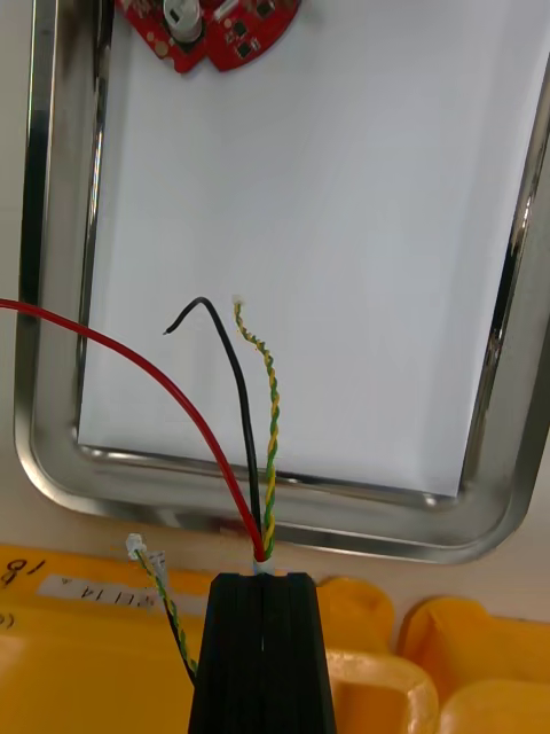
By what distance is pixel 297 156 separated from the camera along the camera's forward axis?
8.81 inches

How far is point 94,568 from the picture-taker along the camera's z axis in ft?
0.84

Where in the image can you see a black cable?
[243,396]

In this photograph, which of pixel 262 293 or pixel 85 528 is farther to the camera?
pixel 85 528

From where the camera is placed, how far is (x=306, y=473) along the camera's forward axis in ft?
0.82

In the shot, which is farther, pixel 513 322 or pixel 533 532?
pixel 533 532

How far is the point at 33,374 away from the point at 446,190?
8.78 inches

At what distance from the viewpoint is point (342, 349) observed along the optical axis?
0.24 metres

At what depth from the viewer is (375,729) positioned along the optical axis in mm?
231

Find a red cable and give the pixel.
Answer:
(148, 368)

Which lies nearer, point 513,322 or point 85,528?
point 513,322

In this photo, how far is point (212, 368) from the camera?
0.798 feet

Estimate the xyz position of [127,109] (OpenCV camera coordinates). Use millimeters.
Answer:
(-68, -128, 223)

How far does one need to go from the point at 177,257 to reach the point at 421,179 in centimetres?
12.9

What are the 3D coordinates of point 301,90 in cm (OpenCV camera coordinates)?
(1.8, -13.5, 21.9)

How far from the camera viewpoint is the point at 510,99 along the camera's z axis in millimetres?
216

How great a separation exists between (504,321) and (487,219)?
5.3 centimetres

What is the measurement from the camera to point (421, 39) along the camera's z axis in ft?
0.70

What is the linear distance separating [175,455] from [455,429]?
15.4cm
